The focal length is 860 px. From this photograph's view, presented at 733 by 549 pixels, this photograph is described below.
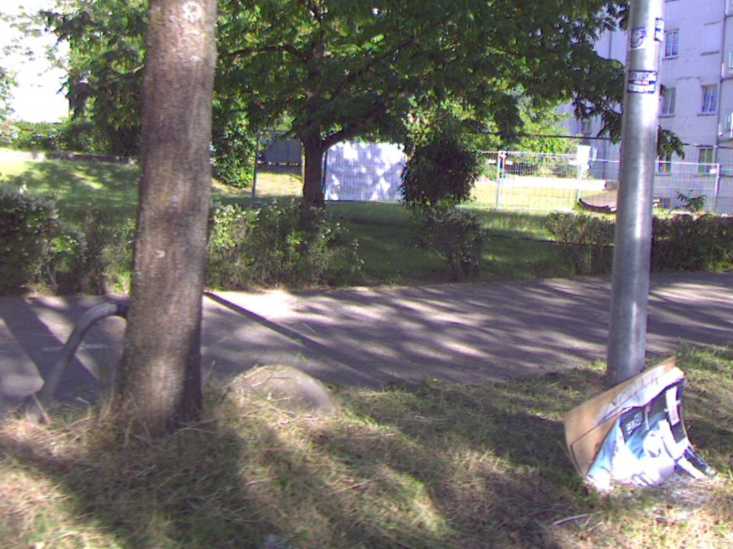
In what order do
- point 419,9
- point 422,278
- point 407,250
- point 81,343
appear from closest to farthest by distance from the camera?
1. point 81,343
2. point 419,9
3. point 422,278
4. point 407,250

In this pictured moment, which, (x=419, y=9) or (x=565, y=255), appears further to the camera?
(x=565, y=255)

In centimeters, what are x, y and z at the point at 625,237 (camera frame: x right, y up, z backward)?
(122, 18, -414)

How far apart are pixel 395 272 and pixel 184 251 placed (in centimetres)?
791

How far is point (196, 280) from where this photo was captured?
11.9ft

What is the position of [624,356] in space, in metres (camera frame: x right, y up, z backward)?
(1.21, -0.36, -4.20)

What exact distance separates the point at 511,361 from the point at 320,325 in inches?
70.5

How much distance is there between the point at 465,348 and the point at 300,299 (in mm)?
2258

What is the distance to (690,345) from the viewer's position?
764 centimetres

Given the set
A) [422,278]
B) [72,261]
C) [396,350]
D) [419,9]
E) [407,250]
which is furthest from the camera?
[407,250]

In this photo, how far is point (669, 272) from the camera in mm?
13258

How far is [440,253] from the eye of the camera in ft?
42.6

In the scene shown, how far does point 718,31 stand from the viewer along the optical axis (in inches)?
1576

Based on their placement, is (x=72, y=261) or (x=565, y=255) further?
(x=565, y=255)

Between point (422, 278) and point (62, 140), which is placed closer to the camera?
point (422, 278)

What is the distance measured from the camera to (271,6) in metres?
10.7

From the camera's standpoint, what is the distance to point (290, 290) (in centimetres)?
938

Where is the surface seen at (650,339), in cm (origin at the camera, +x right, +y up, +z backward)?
(255, -55, -800)

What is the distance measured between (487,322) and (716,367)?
214 centimetres

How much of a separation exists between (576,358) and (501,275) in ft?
16.3

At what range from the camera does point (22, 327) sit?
6590 mm

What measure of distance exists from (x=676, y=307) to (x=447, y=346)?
4051 mm

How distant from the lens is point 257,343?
681 centimetres
